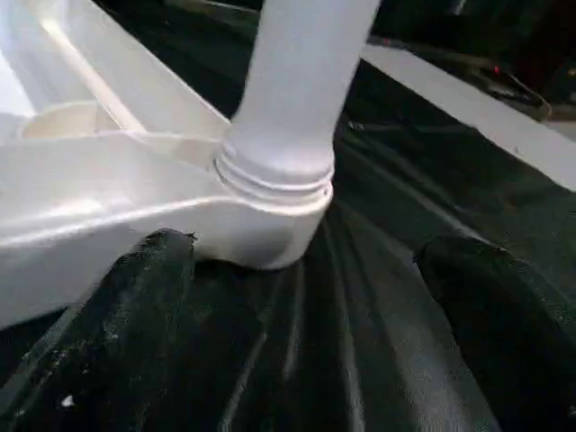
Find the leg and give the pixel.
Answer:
(306, 72)

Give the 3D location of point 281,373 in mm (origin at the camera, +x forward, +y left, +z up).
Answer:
(141, 3, -62)

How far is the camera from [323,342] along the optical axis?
15.7 cm

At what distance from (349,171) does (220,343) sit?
7.36 inches

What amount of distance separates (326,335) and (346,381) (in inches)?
0.85

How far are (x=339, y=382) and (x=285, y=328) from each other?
0.104ft

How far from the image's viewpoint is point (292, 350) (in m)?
0.150

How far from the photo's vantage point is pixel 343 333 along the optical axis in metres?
0.163

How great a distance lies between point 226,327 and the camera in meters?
0.150

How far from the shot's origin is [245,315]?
157mm

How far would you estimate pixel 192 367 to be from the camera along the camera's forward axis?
133 mm

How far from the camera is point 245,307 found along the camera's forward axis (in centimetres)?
16.0

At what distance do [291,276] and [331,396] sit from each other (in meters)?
0.061

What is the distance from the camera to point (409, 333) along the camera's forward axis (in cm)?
17.2

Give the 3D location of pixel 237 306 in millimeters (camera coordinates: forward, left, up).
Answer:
(160, 24, -39)
